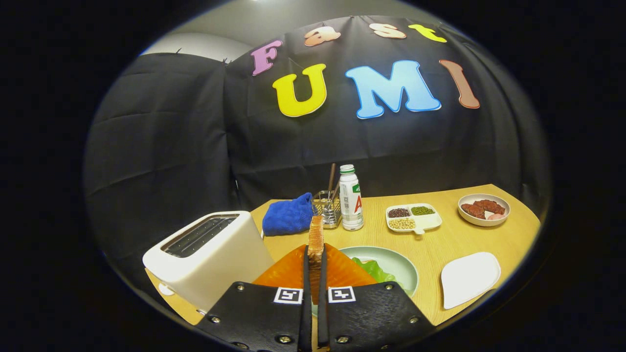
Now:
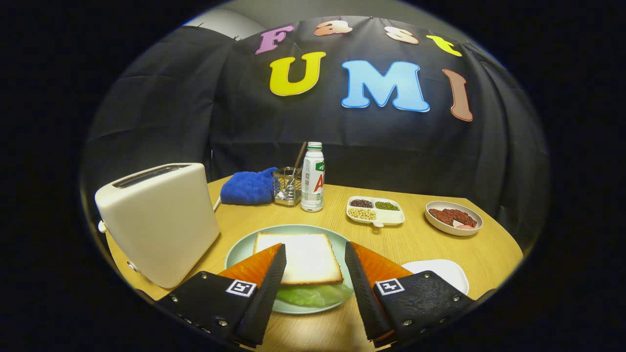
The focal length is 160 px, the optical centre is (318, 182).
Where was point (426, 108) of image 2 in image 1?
[438, 105]
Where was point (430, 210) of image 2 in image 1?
[462, 206]
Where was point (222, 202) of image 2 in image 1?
[266, 235]
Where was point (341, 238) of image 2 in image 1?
[388, 252]
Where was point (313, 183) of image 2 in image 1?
[352, 205]
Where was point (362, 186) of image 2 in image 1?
[394, 193]
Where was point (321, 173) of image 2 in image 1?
[358, 194]
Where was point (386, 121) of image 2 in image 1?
[404, 126]
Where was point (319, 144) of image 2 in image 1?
[351, 167]
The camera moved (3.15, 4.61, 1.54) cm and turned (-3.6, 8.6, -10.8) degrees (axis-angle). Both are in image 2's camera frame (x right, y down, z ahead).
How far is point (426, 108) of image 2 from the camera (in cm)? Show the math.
Same point in image 1: (438, 105)
Lens distortion: too large to triangulate
Estimated depth ≈ 45.9 cm
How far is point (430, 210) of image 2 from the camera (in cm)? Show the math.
Same point in image 1: (462, 206)
Lens distortion: too large to triangulate
Estimated depth ≈ 39.3 cm
